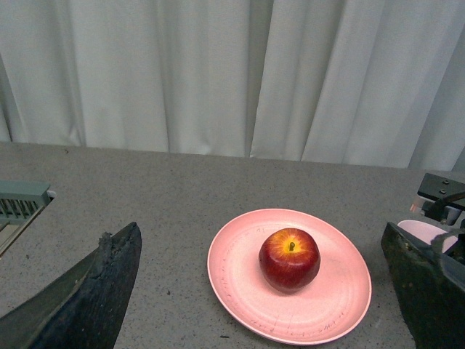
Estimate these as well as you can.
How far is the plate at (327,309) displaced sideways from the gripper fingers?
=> 0.115m to the right
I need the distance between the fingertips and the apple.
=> approximately 0.279m
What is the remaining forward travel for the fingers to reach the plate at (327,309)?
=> approximately 0.163m
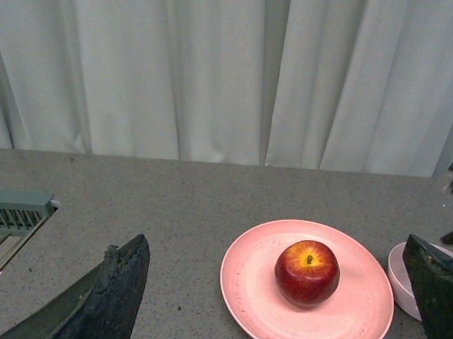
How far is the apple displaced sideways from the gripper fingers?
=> 0.063m to the right
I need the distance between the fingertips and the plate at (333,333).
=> approximately 0.326m
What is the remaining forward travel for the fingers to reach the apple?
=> approximately 0.190m
